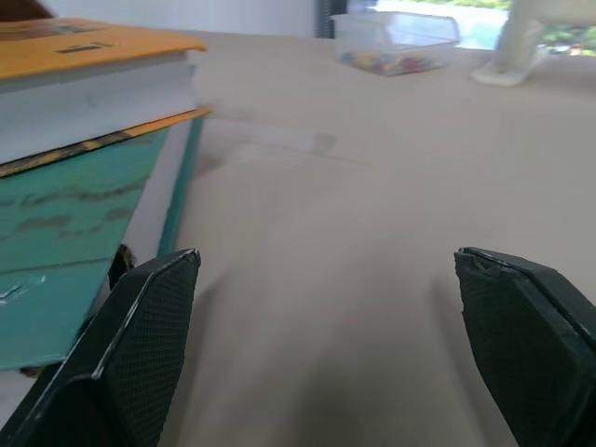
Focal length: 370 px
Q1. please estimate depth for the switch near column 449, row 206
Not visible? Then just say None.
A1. None

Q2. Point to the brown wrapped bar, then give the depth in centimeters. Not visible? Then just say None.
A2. None

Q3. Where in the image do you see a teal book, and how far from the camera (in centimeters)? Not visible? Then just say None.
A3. column 64, row 223, 10 centimeters

